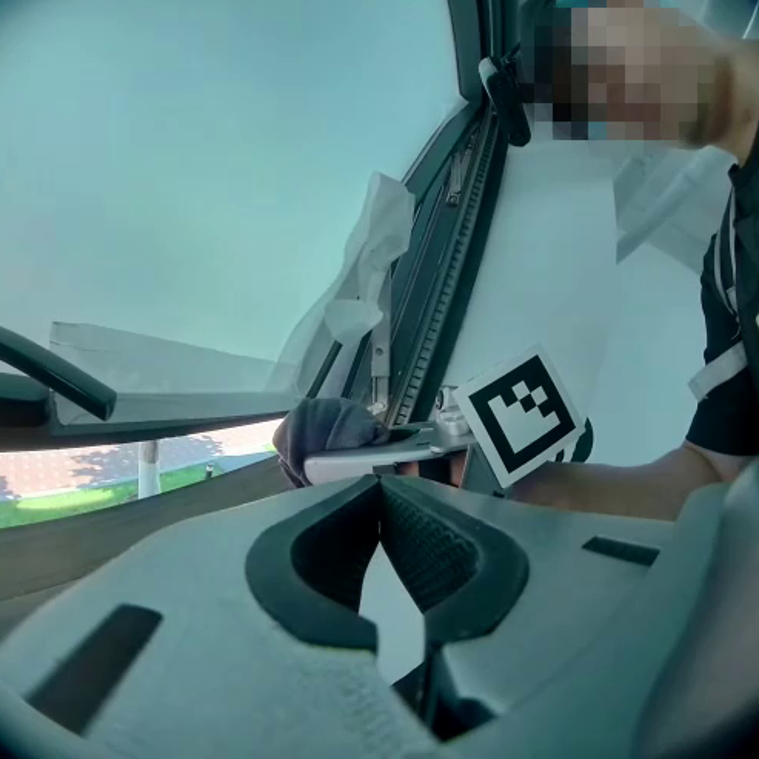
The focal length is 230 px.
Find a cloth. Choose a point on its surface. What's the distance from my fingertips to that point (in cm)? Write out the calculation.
Where the fingertips would meet: pixel (391, 467), depth ≈ 11.0 cm
Cloth: pixel (328, 430), depth ≈ 17.5 cm
Forward = object depth − fingertip depth = 17.5 − 11.0 = 6.5 cm
Right of the fingertips ≈ -4.4 cm
Down from the fingertips ≈ 0.1 cm
Straight-line distance = √(forward² + right² + down²) = √(6.5² + (-4.4)² + 0.1²) = 7.8 cm
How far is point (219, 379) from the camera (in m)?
0.250
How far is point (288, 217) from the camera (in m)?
0.226
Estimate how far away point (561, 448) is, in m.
0.109
